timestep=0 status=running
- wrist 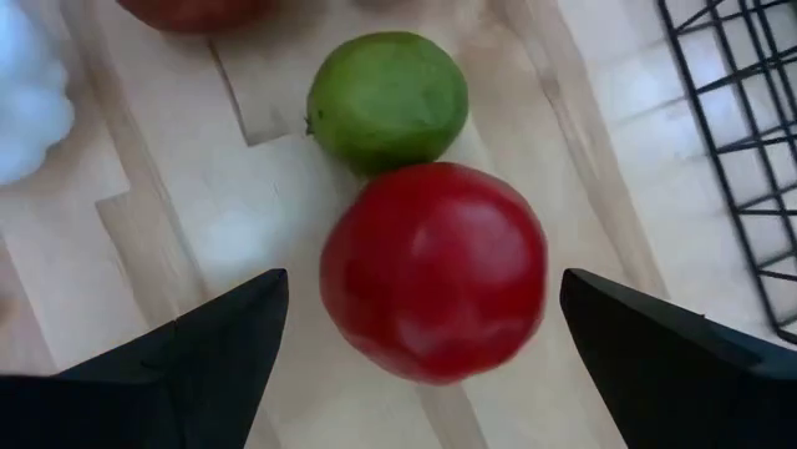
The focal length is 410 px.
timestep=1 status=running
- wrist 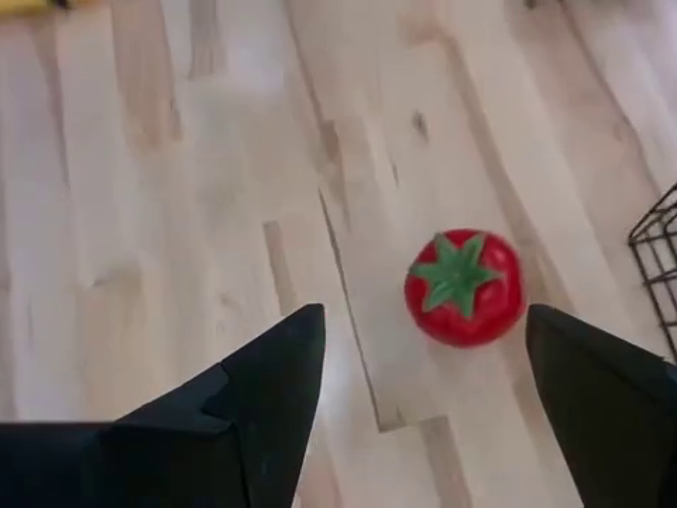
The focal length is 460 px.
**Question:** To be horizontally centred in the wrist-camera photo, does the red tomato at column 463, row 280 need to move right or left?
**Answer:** Left.

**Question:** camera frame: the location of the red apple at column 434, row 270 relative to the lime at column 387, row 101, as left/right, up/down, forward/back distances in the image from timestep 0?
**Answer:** Right 0.5 inches, down 1.9 inches, back 0.8 inches.

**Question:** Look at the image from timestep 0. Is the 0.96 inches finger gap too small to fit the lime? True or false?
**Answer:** True.

